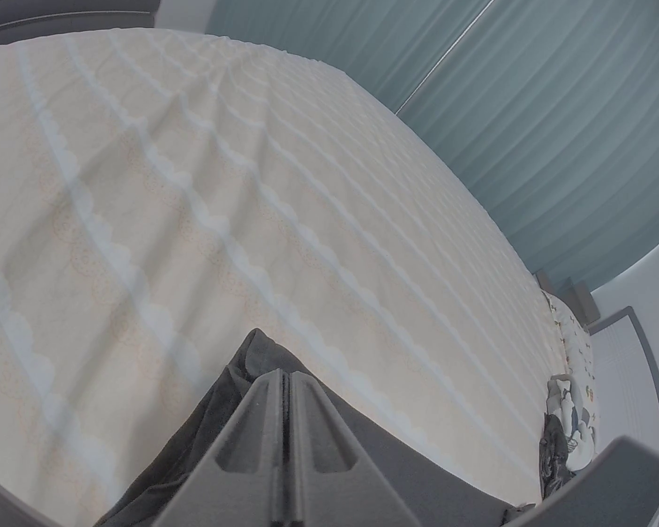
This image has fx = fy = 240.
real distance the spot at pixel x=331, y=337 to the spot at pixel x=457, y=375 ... 0.190 m.
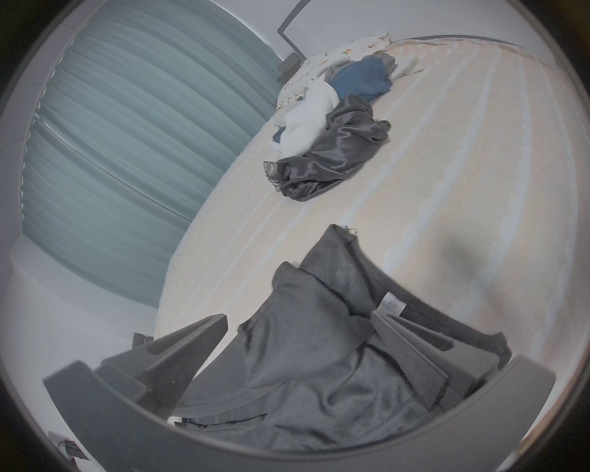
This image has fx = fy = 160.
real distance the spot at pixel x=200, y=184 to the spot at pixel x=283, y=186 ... 1.291 m.
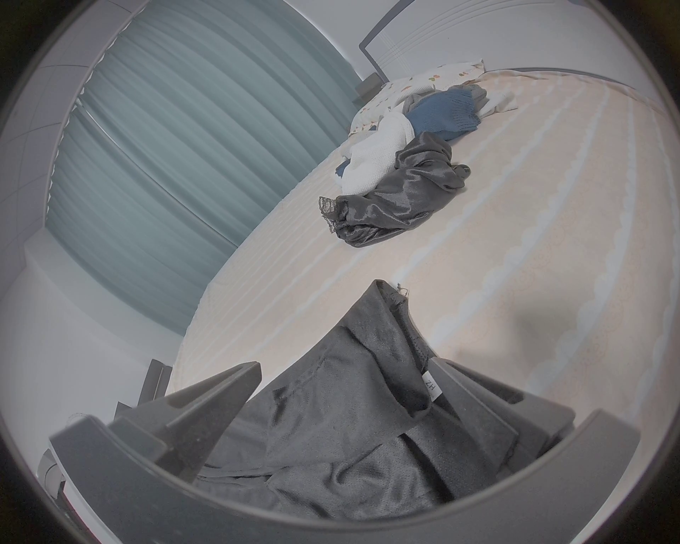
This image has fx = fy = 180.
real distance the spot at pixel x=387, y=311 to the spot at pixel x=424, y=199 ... 0.144 m.
